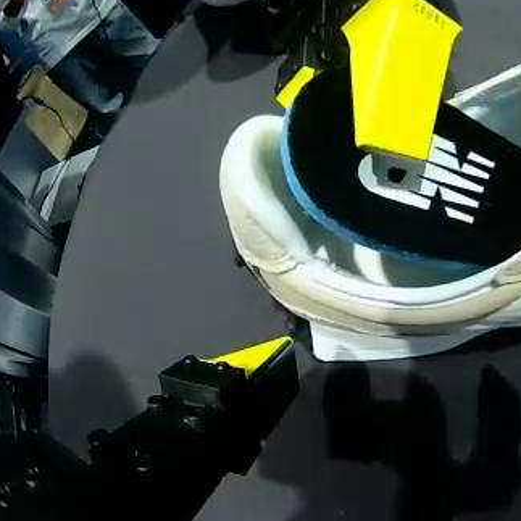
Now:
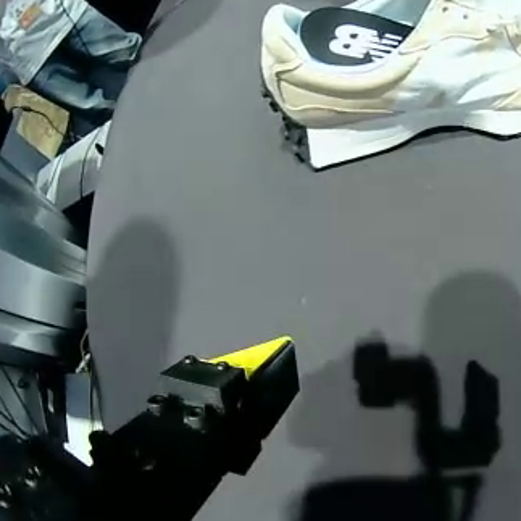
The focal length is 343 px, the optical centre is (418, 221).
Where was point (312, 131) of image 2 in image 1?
[318, 326]
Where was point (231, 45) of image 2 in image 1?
[233, 106]
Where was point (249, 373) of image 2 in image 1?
on the gripper
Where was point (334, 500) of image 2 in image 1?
out of view
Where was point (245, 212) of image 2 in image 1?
hidden
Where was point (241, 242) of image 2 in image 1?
hidden
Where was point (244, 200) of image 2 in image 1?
hidden
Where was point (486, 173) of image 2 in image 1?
out of view
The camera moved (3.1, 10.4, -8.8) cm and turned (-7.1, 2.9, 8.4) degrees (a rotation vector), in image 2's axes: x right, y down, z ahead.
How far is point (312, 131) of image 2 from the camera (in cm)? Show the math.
Same point in image 1: (318, 326)
Lens distortion: too large to triangulate
Depth by eye: about 23.8 cm
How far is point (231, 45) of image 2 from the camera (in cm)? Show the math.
Same point in image 1: (233, 106)
Lens distortion: too large to triangulate
Depth by eye: about 32.8 cm
